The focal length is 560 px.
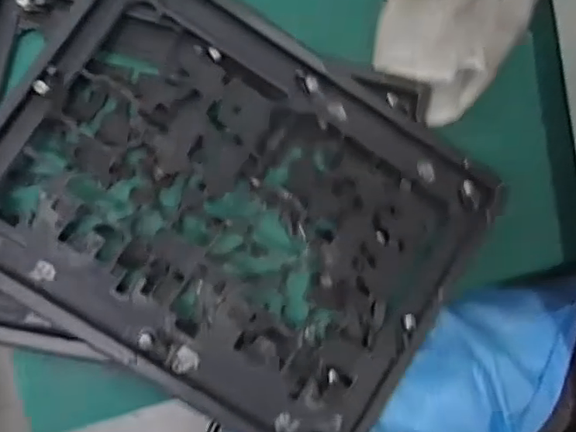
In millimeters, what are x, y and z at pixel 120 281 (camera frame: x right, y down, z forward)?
(-119, 47, 405)

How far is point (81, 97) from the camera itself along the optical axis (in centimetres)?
43.1

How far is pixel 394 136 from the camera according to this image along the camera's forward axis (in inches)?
17.37

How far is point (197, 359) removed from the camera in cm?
40.2

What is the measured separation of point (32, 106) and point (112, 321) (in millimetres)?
161

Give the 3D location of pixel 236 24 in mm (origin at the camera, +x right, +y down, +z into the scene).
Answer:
(-37, -140, 420)

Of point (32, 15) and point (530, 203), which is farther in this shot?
point (530, 203)

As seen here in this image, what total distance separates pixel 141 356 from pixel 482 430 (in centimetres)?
26.9

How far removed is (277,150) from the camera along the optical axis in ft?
1.44

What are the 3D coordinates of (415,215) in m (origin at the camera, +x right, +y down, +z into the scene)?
(0.098, 0.000, 0.426)

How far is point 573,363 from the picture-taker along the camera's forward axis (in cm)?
47.4

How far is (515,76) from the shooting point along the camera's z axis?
46.9 cm

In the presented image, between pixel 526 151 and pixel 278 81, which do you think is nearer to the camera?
pixel 278 81

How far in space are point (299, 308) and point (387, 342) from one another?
7.2 cm

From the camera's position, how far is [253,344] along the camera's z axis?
40.8 cm

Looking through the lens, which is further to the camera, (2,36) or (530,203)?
(530,203)

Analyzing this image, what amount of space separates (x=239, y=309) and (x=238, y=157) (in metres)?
0.11

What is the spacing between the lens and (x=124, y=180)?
0.43m

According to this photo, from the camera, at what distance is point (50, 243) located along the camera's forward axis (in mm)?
401

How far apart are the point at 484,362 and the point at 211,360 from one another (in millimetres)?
222

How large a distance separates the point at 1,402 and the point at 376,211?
33.81 inches
